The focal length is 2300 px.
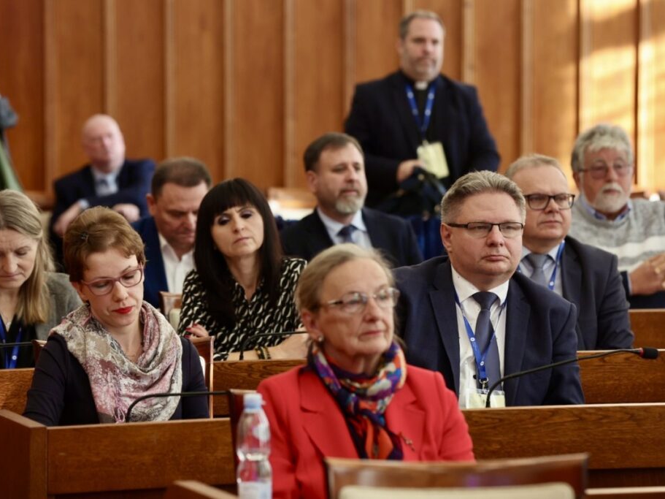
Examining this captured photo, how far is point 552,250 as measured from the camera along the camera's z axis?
27.8ft

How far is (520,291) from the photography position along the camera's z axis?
22.4 feet

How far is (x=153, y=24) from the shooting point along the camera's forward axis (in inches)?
641

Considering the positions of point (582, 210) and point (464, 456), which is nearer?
point (464, 456)

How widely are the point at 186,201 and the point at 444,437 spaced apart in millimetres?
5225

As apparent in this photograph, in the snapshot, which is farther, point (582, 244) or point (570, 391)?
point (582, 244)

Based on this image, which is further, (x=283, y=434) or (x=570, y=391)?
(x=570, y=391)

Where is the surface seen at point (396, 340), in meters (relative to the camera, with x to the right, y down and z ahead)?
(0.18, 0.25, 6.29)

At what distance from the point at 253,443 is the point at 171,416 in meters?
1.86

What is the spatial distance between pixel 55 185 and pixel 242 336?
6.11m

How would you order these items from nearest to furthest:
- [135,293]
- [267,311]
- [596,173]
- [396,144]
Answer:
[135,293], [267,311], [596,173], [396,144]

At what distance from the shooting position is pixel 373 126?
12866 millimetres

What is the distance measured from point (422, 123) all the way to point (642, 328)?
3.97 meters

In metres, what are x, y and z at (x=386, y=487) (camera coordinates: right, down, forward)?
(0.08, 0.37, 3.55)

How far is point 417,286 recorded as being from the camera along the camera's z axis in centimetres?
674

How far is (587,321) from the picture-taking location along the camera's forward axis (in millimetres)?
8268

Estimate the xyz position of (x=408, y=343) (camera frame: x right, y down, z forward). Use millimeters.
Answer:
(218, 268, 6604)

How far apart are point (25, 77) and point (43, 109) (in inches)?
10.1

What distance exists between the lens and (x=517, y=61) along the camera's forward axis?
1660cm

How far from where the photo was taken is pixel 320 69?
54.2 feet

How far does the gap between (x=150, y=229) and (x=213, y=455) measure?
186 inches

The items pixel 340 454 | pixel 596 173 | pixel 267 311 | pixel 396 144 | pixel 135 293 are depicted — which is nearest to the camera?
pixel 340 454

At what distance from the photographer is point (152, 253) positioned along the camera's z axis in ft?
33.6
